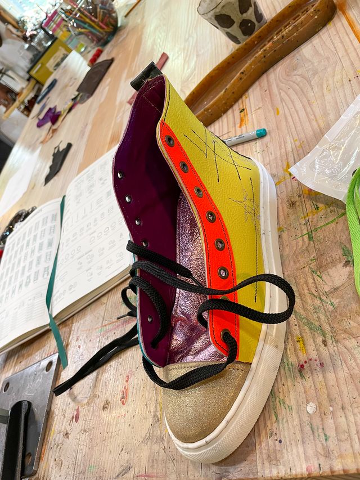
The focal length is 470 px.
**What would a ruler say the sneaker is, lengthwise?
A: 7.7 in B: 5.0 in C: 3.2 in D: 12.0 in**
D

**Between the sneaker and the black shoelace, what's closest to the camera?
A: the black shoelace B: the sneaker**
A

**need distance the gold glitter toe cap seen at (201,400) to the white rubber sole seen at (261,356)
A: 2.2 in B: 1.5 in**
A

